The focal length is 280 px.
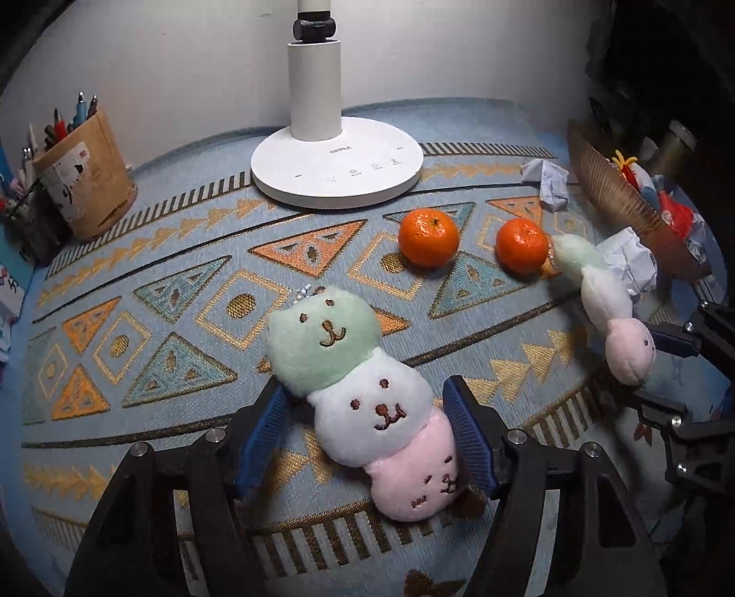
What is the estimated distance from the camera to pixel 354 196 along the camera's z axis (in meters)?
0.192

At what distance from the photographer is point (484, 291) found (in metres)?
0.174

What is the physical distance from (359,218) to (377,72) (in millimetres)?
218

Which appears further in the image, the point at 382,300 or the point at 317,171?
the point at 317,171

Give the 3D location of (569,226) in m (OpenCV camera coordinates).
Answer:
(0.208, -0.081, 0.222)

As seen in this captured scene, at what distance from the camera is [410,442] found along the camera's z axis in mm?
97

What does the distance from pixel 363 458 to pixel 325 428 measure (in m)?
0.019

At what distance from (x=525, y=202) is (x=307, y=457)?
278mm

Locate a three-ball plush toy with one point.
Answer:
(363, 400)

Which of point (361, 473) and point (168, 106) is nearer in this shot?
point (361, 473)

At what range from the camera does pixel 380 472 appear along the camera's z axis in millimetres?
95

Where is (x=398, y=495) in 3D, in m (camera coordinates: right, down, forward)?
(0.013, 0.073, 0.091)

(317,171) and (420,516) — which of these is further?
(317,171)

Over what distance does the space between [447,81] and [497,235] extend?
10.64 inches

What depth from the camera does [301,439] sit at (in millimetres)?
125

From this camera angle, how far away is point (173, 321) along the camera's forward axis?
15.3cm

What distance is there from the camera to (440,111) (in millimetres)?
307

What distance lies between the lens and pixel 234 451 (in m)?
0.070

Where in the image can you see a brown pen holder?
[83,184]
